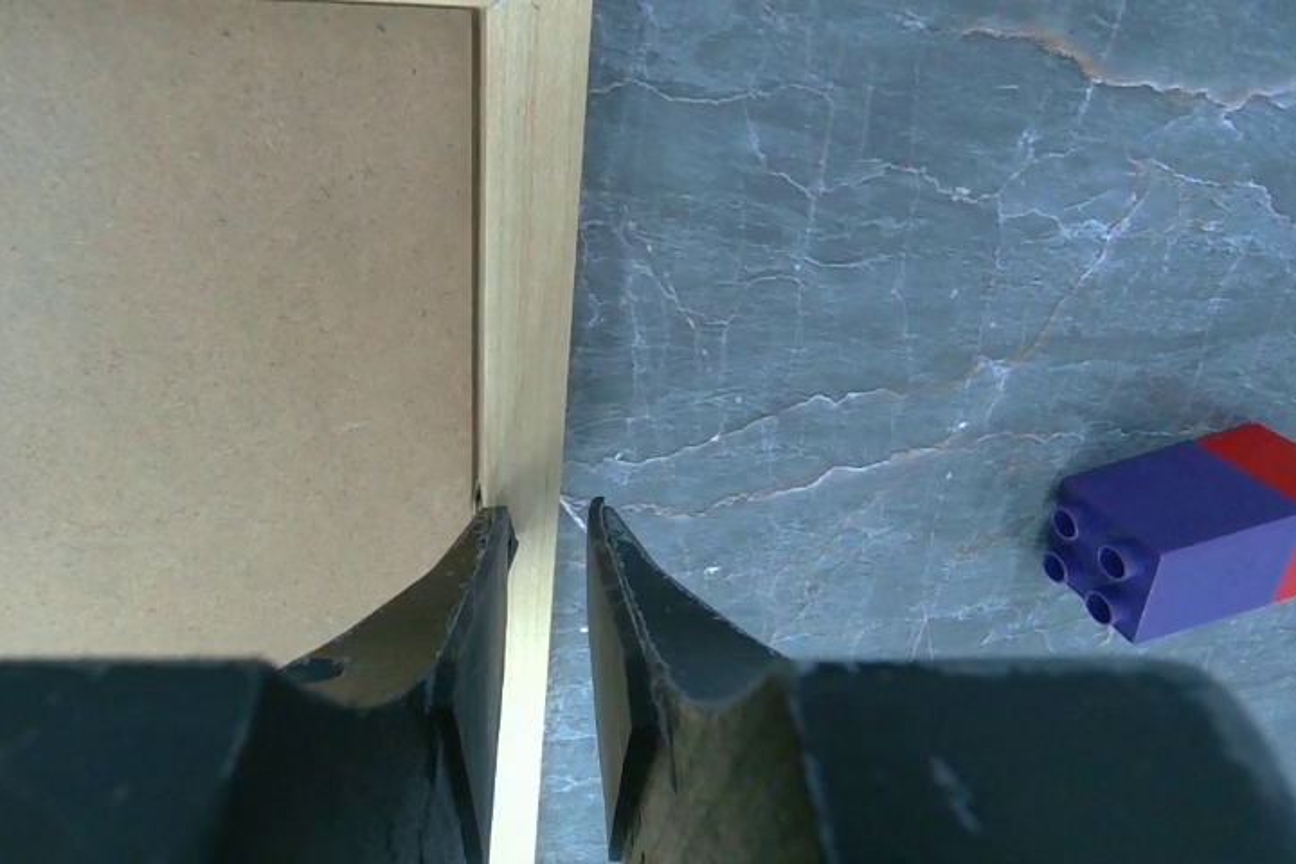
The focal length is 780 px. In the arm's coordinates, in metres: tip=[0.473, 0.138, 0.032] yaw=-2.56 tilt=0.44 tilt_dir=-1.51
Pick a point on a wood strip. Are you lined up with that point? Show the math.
Wood strip: at (530, 76)
Spot straight below the gripper: (537, 495)
Offset right in the image ≈ 0.000 m
Offset up in the image ≈ 0.077 m
Image right, in the arm's axes = (cos(yaw), sin(yaw)) = (cos(-2.56), sin(-2.56)) = (-0.836, -0.549)
Image up, in the arm's axes = (-sin(yaw), cos(yaw)) = (0.549, -0.836)
Move = offset right × image right + offset up × image up = 0.000 × (-0.836, -0.549) + 0.077 × (0.549, -0.836) = (0.042, -0.064) m
Target = tip + move = (0.473, 0.138) + (0.042, -0.064) = (0.515, 0.074) m
Length of the move = √(0.042² + (-0.064)²) = 0.077 m
Lined up (within 0.02 m)? 0.077 ≥ 0.02, so no
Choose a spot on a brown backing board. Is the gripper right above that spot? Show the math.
Brown backing board: at (137, 207)
Spot straight below the gripper: (537, 495)
Offset right in the image ≈ -0.063 m
Offset up in the image ≈ 0.058 m
Image right, in the arm's axes = (cos(yaw), sin(yaw)) = (cos(-2.56), sin(-2.56)) = (-0.836, -0.549)
Image up, in the arm's axes = (-sin(yaw), cos(yaw)) = (0.549, -0.836)
Move = offset right × image right + offset up × image up = -0.063 × (-0.836, -0.549) + 0.058 × (0.549, -0.836) = (0.085, -0.014) m
Target = tip + move = (0.473, 0.138) + (0.085, -0.014) = (0.558, 0.124) m
Length of the move = √(0.085² + (-0.014)²) = 0.086 m
Lined up (within 0.02 m)? 0.086 ≥ 0.02, so no
